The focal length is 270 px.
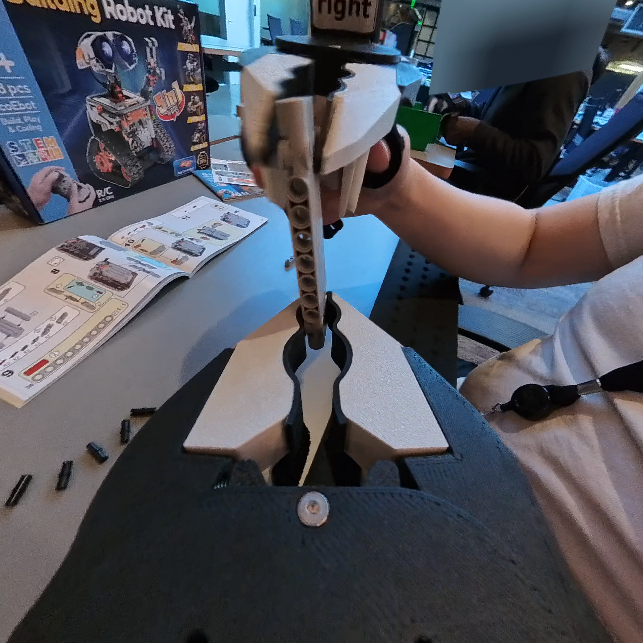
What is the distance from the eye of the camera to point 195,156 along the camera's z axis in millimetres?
507

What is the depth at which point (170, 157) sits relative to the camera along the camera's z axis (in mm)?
460

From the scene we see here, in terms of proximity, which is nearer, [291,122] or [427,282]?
[291,122]

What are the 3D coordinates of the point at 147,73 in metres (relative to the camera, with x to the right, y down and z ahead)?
(-0.241, -0.342, 0.372)

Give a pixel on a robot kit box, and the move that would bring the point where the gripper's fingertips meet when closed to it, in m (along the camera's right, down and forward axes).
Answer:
(104, 97), offset (-0.273, -0.268, 0.188)

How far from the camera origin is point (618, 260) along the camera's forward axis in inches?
11.39

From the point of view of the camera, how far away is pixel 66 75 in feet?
0.98

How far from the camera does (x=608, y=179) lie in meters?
3.41

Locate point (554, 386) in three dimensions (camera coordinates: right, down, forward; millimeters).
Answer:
(197, 55, 228)

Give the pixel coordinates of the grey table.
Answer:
[208, 313]

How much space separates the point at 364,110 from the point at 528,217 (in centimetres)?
34.9

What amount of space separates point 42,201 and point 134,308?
22.0 centimetres

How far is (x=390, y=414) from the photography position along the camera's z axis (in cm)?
7.2

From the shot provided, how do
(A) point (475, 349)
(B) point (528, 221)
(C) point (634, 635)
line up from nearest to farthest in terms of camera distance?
(C) point (634, 635)
(B) point (528, 221)
(A) point (475, 349)

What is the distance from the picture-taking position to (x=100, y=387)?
21.5cm

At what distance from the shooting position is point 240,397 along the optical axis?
78mm

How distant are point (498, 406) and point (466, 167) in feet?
3.48

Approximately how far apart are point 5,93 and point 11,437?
33.2 centimetres

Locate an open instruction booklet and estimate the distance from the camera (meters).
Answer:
[104, 278], 0.272 meters

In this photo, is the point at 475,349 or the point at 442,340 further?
the point at 475,349
